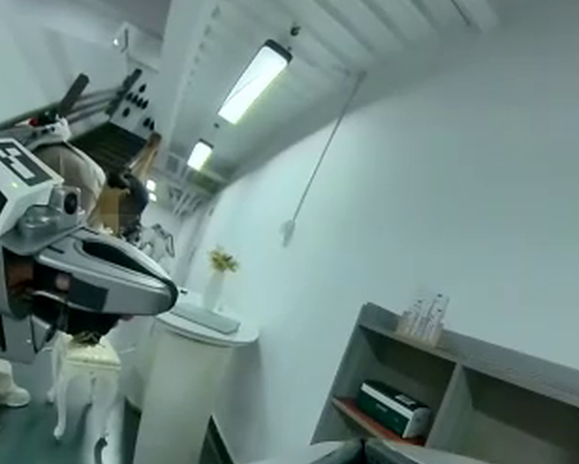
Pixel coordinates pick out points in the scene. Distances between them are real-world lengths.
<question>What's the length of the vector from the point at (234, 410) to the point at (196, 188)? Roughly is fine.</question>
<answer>5.0 m.</answer>
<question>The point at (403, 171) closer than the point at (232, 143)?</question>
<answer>Yes.</answer>
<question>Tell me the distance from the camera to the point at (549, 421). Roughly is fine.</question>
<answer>0.3 m.</answer>
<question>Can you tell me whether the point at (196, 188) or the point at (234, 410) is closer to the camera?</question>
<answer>The point at (234, 410).</answer>
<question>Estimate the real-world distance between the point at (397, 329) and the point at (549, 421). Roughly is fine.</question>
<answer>0.4 m.</answer>
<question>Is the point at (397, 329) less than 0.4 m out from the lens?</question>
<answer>No.</answer>
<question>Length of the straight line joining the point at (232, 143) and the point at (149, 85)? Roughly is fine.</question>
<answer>4.9 m.</answer>
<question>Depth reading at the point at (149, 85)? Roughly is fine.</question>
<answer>7.2 m.</answer>
